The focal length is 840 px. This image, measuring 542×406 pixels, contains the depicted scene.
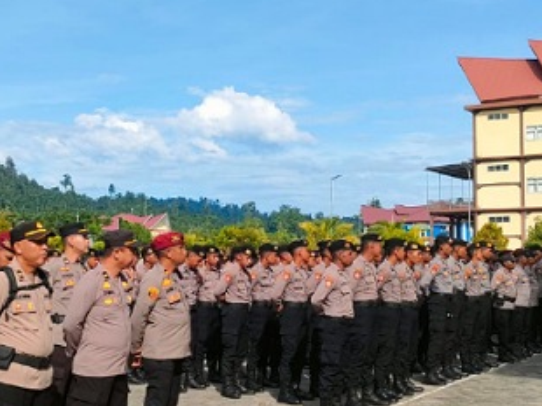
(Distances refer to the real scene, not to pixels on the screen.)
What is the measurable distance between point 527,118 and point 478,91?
4359mm

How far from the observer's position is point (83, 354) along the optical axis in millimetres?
6101

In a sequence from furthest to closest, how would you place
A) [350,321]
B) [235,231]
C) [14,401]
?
[235,231] > [350,321] > [14,401]

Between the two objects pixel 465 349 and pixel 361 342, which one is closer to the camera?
pixel 361 342

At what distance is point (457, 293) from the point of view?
13005mm

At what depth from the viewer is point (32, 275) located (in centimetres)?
556

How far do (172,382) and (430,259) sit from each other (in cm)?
710

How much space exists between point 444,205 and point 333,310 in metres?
59.4

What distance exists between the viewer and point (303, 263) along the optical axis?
11865 mm

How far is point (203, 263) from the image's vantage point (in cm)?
1314

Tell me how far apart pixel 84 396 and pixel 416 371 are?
8.74 m

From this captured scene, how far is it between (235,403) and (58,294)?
3.48 meters

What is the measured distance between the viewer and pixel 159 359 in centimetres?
689

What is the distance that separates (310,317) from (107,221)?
57.6 metres

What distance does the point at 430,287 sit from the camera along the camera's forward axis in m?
12.8

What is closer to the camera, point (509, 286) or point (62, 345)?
point (62, 345)

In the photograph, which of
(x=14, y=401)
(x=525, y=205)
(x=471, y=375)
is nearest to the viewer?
(x=14, y=401)

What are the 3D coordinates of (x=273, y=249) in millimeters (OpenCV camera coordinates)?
(24, 730, 13186)

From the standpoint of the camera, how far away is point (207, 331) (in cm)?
1235

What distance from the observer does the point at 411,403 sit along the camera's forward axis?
1055 centimetres

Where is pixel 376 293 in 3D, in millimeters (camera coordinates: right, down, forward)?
(1324, 1149, 10815)

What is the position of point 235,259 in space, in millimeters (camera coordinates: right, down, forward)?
(-547, 850, 12474)

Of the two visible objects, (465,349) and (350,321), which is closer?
(350,321)
